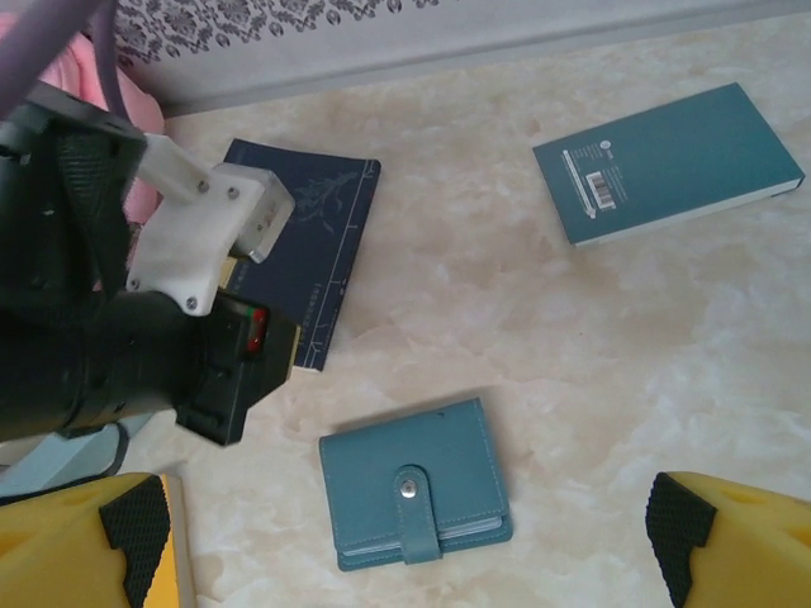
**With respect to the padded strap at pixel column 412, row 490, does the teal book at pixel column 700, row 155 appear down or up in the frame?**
up

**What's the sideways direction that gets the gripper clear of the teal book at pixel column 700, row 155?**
left

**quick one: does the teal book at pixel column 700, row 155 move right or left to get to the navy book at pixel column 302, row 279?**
left

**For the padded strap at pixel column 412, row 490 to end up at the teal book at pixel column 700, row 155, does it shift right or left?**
right

